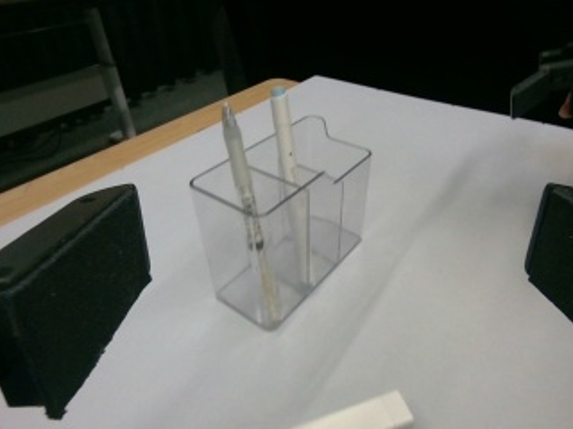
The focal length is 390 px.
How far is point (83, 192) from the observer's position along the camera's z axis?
1.385 feet

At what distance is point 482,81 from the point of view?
69.2 cm

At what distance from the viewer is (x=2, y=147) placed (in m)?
1.949

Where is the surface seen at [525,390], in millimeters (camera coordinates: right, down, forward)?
(146, 107, 226)

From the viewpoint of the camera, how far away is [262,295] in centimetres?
25.2

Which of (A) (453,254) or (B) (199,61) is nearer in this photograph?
(A) (453,254)

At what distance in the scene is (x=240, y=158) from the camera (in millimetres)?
253

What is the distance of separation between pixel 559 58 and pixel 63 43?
219.5 cm

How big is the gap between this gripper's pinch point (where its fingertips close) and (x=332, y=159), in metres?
0.213

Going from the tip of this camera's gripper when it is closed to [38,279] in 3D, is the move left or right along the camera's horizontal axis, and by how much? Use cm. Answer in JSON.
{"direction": "left", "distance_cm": 5.3}

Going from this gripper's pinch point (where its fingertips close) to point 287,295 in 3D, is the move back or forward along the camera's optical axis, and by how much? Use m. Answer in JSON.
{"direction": "forward", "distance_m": 0.157}

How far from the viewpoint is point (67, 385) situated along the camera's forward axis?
0.065m

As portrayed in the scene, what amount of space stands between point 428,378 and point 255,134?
0.375m

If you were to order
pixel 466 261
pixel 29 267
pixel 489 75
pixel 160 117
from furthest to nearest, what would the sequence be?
pixel 160 117, pixel 489 75, pixel 466 261, pixel 29 267

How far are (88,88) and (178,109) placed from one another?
0.656 meters

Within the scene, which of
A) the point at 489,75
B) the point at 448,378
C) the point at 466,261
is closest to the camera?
the point at 448,378

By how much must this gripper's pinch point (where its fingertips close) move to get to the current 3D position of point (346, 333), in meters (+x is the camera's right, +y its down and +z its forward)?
(0.025, 0.080, 0.156)

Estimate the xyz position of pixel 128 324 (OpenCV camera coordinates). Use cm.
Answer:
(-11.2, 7.8, 28.3)

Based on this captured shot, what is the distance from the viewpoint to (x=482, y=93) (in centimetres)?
70.2

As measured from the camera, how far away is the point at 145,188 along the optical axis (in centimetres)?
42.4

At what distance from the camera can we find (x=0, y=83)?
1776 millimetres

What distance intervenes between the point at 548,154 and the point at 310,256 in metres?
0.367

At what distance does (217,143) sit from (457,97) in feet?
1.667

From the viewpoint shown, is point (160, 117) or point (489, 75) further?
point (160, 117)

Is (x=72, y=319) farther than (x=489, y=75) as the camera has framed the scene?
No

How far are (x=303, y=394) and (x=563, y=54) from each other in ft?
1.072

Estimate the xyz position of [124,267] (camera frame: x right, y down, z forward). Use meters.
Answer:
(-0.033, 0.011, 0.080)
